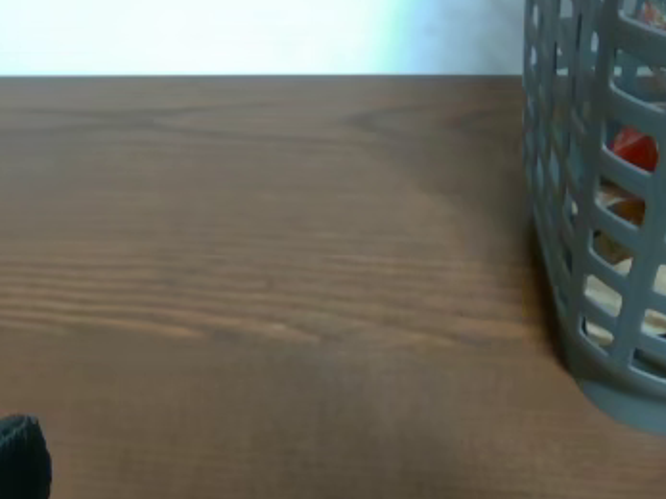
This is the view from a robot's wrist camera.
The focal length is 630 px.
* **distant one of the surface at x=185, y=461, the surface at x=300, y=271:** The surface at x=300, y=271.
* **distant one of the surface at x=592, y=346, the surface at x=321, y=20:** The surface at x=321, y=20.
* **the surface at x=96, y=405 depth (from camera):** 0.302 meters.
* **the surface at x=446, y=340 distance to camera:** 0.327 meters.
* **the surface at x=521, y=348 depth from viewpoint:** 0.322 meters.
